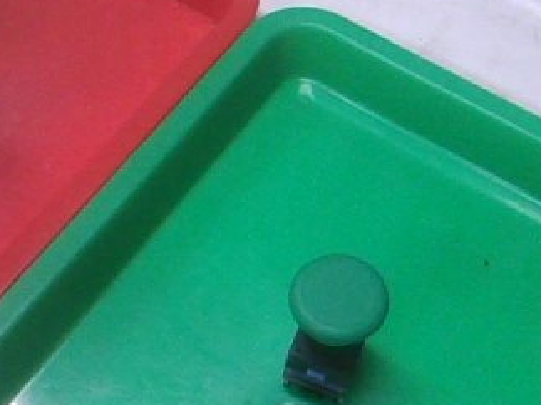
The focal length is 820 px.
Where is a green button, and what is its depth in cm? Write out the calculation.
Location: (339, 297)
Endpoints: (290, 300), (387, 300)
Span in pixels = 387 - 290 = 97 px
Physical span ≈ 3.7 cm
Distance from the camera = focal length * physical span / span in pixels = 820 * 3.7 / 97 = 31.3 cm
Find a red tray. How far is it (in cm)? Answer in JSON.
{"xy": [49, 39], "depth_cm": 45.9}
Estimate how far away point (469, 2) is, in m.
0.479
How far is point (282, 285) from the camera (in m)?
0.398
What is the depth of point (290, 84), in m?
0.448
